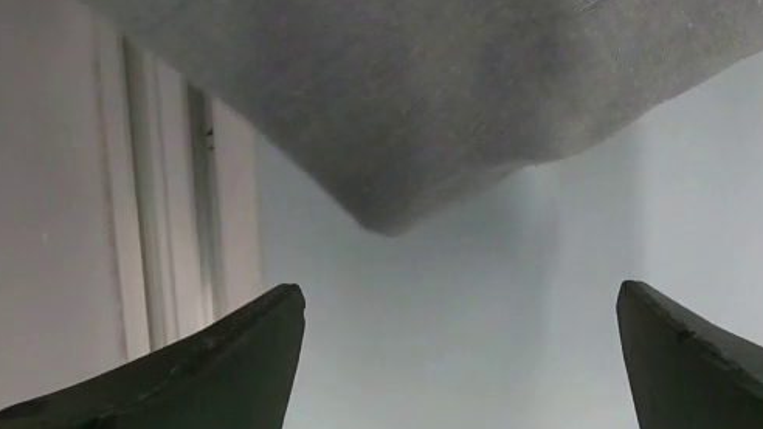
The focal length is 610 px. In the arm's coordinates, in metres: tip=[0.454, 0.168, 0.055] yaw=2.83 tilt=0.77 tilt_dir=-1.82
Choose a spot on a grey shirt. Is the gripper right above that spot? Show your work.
Grey shirt: at (478, 5)
Going straight down, the gripper lands at: (467, 266)
Gap right in the image: about 0.006 m
Gap up in the image: about 0.062 m
Image right, in the arm's axes = (cos(yaw), sin(yaw)) = (cos(2.83), sin(2.83)) = (-0.952, 0.307)
Image up, in the arm's axes = (-sin(yaw), cos(yaw)) = (-0.307, -0.952)
Move = gap right * image right + gap up * image up = 0.006 * (-0.952, 0.307) + 0.062 * (-0.307, -0.952) = (-0.025, -0.057) m
New position = tip + move = (0.454, 0.168) + (-0.025, -0.057) = (0.429, 0.111) m
Length of the move = sqrt((-0.025)^2 + (-0.057)^2) = 0.062 m
Lined up (within 0.02 m)? 0.062 >= 0.02, so no
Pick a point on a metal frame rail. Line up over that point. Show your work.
Metal frame rail: at (166, 206)
Going straight down, the gripper lands at: (467, 266)
Gap right in the image: about -0.095 m
Gap up in the image: about 0.018 m
Image right, in the arm's axes = (cos(yaw), sin(yaw)) = (cos(2.83), sin(2.83)) = (-0.952, 0.307)
Image up, in the arm's axes = (-sin(yaw), cos(yaw)) = (-0.307, -0.952)
Move = gap right * image right + gap up * image up = -0.095 * (-0.952, 0.307) + 0.018 * (-0.307, -0.952) = (0.085, -0.046) m
New position = tip + move = (0.454, 0.168) + (0.085, -0.046) = (0.539, 0.122) m
Length of the move = sqrt(0.085^2 + (-0.046)^2) = 0.097 m
Lined up before moving (within 0.02 m)? 0.097 >= 0.02, so no
